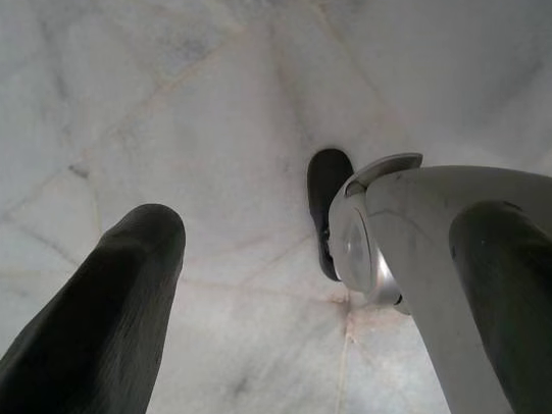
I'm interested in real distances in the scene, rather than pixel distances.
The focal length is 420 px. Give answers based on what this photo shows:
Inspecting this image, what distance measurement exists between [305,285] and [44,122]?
1.432 feet

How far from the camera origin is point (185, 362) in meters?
0.623

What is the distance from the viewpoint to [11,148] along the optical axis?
1.972ft

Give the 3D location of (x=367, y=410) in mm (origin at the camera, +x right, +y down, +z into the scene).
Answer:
(137, 304, 616)

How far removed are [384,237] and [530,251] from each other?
0.453 ft

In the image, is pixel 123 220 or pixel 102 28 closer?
pixel 123 220

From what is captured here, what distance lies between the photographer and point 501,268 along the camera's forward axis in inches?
3.08

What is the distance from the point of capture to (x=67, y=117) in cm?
59.1

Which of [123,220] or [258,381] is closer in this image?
[123,220]

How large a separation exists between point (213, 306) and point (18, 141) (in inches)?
14.35

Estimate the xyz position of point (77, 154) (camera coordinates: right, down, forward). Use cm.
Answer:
(-28.2, -7.5, 59.7)

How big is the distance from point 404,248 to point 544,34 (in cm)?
55.4

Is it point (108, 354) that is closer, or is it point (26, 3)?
point (108, 354)

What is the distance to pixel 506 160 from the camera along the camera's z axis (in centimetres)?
57.5

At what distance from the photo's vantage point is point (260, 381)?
61.9 centimetres

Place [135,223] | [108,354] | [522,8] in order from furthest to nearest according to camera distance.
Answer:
[522,8] > [135,223] > [108,354]

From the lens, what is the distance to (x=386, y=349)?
1.986 feet

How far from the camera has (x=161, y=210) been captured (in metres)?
0.097

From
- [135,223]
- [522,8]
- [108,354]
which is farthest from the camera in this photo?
[522,8]

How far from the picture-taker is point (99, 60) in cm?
58.0

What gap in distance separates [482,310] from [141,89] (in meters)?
0.576

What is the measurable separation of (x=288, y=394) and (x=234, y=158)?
1.171 ft

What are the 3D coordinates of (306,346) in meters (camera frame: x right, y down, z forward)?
(0.045, 0.205, 0.611)
